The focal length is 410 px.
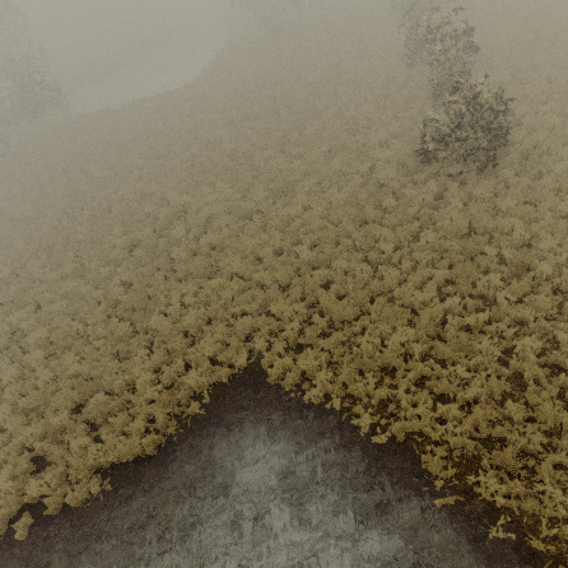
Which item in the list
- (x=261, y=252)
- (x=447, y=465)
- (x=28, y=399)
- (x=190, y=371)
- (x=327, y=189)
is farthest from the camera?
(x=327, y=189)

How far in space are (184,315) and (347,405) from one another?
251 inches

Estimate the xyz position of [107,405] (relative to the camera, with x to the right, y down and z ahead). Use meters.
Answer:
(-4.78, 3.33, 11.32)

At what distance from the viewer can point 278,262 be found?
13864 millimetres

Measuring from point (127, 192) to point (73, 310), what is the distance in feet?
27.2

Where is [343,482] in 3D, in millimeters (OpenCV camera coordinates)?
(1240, 4107, 8263)

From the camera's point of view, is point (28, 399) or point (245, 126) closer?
point (28, 399)

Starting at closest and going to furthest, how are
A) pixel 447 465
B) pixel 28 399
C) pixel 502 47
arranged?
1. pixel 447 465
2. pixel 28 399
3. pixel 502 47

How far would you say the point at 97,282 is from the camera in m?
16.8

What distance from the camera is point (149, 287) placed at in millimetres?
15666

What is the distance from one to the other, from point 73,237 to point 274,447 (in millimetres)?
15886

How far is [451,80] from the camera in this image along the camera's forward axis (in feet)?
59.7

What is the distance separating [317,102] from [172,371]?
1863cm

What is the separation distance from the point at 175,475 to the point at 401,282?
25.9ft

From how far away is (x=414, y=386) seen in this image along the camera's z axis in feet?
30.4

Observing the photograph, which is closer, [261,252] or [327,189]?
[261,252]

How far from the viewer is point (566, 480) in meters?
6.94

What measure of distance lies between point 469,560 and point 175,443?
6.89 m

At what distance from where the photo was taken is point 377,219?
14028 millimetres

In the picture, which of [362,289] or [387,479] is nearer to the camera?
[387,479]

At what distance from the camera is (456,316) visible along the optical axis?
32.3ft
